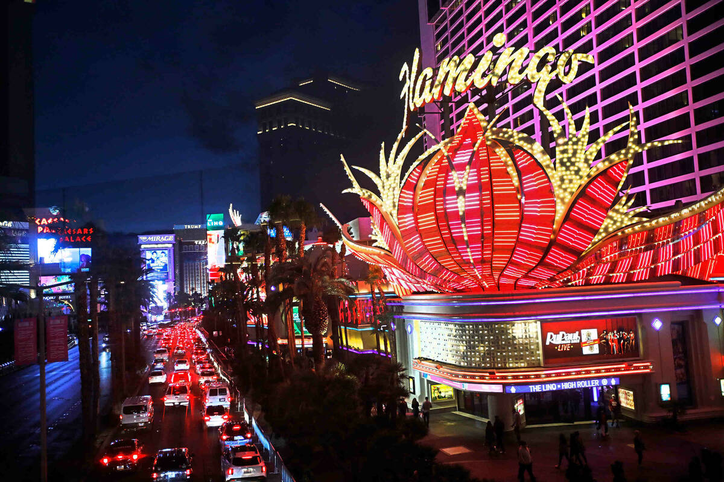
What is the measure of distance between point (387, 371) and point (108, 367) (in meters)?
49.8

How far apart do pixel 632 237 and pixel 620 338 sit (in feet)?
14.1

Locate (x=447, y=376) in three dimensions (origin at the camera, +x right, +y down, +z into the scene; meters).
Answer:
(3.62, 5.74, 26.45)

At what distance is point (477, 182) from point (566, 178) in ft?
10.8

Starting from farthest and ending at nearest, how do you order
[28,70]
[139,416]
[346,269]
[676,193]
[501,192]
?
[676,193] > [346,269] > [28,70] > [139,416] > [501,192]

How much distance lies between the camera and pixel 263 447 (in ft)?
73.0

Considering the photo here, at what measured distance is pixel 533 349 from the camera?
25.0 meters

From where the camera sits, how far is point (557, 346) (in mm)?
25172

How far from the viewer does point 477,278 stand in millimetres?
25719

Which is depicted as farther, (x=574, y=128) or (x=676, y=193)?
(x=676, y=193)

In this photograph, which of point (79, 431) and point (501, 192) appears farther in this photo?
point (79, 431)

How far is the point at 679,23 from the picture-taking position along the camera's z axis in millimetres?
65000

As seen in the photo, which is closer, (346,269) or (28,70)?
(28,70)

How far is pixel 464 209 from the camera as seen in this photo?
74.7ft

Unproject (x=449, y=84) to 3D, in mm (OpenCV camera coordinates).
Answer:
(3572, -6415, 25578)

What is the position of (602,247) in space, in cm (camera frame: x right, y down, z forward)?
(950, 27, 2466)

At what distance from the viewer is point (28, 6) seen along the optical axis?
34.7 m

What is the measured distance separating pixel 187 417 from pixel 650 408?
21.9 metres

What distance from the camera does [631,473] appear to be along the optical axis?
724 inches

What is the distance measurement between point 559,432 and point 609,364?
11.0 feet

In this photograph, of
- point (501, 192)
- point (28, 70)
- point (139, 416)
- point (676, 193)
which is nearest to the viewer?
point (501, 192)

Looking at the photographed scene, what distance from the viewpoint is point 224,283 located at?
78.5 metres

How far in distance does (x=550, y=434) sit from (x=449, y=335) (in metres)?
5.73
